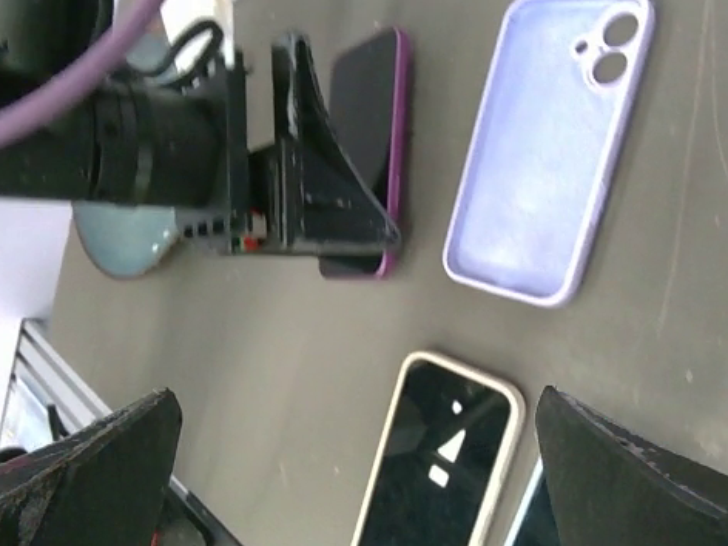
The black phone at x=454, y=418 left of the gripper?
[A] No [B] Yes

[A] No

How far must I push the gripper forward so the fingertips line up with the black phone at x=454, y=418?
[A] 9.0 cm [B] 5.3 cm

[A] 9.0 cm

